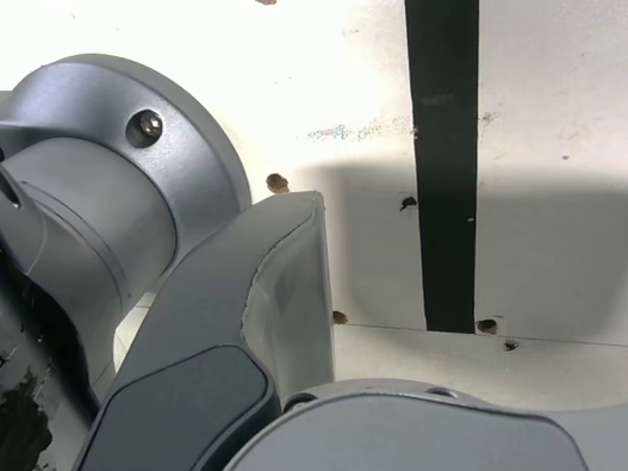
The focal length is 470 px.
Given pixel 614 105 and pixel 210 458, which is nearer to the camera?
pixel 210 458

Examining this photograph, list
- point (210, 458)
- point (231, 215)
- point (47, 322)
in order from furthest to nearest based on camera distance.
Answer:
point (231, 215)
point (47, 322)
point (210, 458)

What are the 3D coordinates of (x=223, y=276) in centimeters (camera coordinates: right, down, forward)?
(-1.7, 0.8, 8.8)

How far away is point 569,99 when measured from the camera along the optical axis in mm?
134

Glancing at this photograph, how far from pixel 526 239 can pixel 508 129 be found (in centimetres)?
4.2

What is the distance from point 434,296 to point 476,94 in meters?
0.083

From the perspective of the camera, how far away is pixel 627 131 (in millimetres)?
134

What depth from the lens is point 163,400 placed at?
68mm

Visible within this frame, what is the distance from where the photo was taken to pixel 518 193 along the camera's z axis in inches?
6.07

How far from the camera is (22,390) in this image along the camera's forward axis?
0.379ft

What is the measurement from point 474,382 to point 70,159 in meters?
0.188

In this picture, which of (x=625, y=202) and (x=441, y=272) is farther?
(x=441, y=272)

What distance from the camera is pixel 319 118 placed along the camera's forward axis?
15.8cm

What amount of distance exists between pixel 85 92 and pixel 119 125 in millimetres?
17

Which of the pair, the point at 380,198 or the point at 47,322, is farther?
the point at 380,198

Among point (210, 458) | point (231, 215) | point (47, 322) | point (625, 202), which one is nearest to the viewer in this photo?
point (210, 458)

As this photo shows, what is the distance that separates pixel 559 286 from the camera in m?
0.171

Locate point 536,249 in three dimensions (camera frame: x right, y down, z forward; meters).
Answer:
(0.079, 0.005, 0.164)

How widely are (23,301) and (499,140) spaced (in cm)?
14.3

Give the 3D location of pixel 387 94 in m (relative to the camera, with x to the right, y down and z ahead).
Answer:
(0.023, -0.044, 0.147)

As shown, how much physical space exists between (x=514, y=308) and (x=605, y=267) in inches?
1.41

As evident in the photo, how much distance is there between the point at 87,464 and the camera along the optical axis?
2.41 inches

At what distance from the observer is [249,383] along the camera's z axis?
0.068 m
